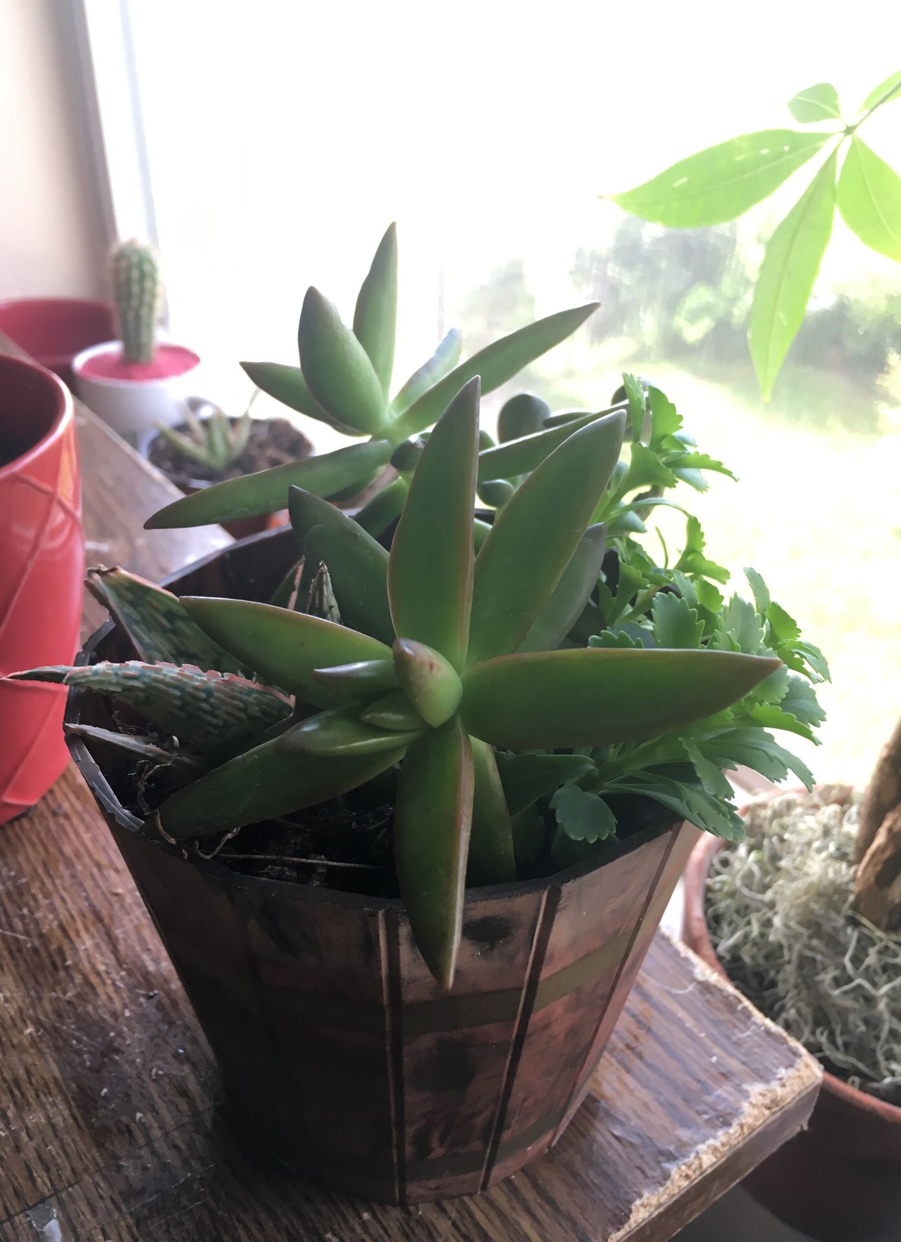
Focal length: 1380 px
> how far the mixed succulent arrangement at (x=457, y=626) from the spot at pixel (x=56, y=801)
About 24.7 cm
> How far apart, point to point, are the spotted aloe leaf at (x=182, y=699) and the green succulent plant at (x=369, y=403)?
About 9.4 cm
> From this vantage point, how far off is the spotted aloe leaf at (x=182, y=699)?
About 29.3 cm
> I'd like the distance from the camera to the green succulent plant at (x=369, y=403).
About 34.3 cm
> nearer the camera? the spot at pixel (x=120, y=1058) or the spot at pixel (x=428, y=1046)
The spot at pixel (x=428, y=1046)
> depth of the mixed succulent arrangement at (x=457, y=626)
About 27.4 cm
